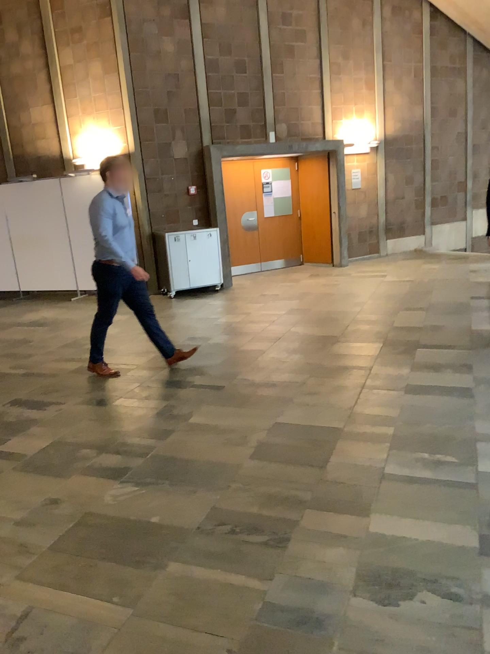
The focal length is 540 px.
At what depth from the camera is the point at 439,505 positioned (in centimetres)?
252

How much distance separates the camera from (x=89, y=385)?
456 centimetres

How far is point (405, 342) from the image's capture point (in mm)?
4980

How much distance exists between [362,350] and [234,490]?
2.41m

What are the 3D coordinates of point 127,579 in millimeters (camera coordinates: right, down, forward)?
(-481, 1034, 2207)

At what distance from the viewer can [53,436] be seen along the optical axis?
3623mm

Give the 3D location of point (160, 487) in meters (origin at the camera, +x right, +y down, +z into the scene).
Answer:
(-0.45, 0.86, 2.88)

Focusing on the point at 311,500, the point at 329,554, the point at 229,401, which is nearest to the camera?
the point at 329,554

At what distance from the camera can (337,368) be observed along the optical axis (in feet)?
14.7

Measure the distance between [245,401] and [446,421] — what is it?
1.39 m

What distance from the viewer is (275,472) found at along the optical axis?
116 inches

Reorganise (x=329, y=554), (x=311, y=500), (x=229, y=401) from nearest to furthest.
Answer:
(x=329, y=554) < (x=311, y=500) < (x=229, y=401)

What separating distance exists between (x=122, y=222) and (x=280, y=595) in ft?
10.5

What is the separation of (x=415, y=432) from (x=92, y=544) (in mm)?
1934

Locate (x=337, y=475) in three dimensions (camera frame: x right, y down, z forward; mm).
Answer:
(480, 792, 2869)

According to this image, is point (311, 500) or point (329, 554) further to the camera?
point (311, 500)

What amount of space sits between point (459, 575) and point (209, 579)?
0.97 m

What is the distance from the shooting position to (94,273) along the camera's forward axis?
457cm

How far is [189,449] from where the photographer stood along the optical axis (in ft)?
10.8

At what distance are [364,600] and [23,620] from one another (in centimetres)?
128

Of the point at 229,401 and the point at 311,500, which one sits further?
the point at 229,401

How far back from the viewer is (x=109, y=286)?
14.9 feet
